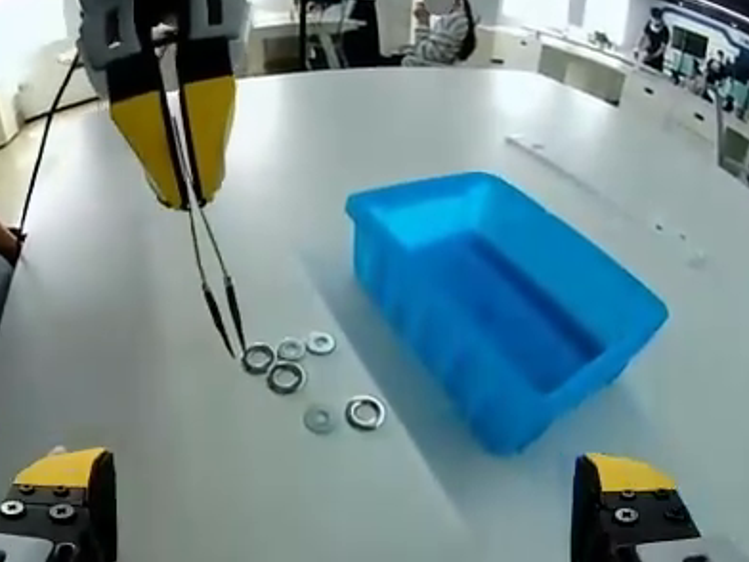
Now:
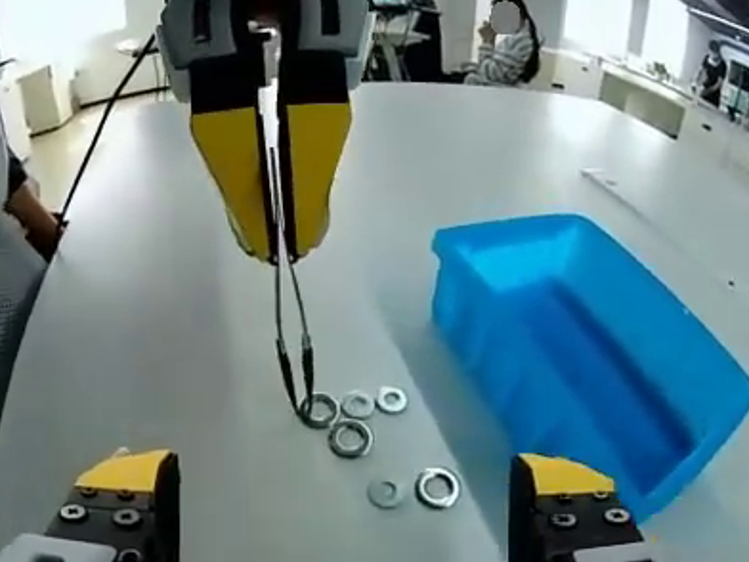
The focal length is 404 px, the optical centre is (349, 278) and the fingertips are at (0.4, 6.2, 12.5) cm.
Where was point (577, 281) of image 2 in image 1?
[493, 233]
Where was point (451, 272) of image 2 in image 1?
[366, 231]
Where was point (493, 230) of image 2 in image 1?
[403, 191]
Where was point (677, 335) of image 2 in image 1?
[586, 268]
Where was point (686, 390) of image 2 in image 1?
[598, 314]
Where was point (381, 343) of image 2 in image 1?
[308, 296]
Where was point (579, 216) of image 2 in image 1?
[486, 173]
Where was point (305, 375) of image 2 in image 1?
[232, 313]
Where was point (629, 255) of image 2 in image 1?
[533, 202]
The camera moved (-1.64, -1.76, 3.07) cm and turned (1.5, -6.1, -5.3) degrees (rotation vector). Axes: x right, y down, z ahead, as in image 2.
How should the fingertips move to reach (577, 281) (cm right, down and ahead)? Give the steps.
Same point in image 1: (493, 233)
Lens distortion: too large to triangulate
Depth by eye ≈ 24.0 cm
Right of the camera ≈ 15.3 cm
Down from the camera ≈ 0.3 cm
Offset = (right, down, depth) - fingertips = (15.3, 0.3, 24.0) - (0.4, 6.2, 12.5) = (14.9, -5.9, 11.5) cm
Would the fingertips close on that exact spot? no
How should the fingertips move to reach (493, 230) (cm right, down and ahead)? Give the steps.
Same point in image 1: (403, 191)
Lens distortion: too large to triangulate
Depth by eye ≈ 21.6 cm
Right of the camera ≈ 8.1 cm
Down from the camera ≈ -2.7 cm
Offset = (right, down, depth) - fingertips = (8.1, -2.7, 21.6) - (0.4, 6.2, 12.5) = (7.7, -8.9, 9.1) cm
Would the fingertips close on that exact spot? no
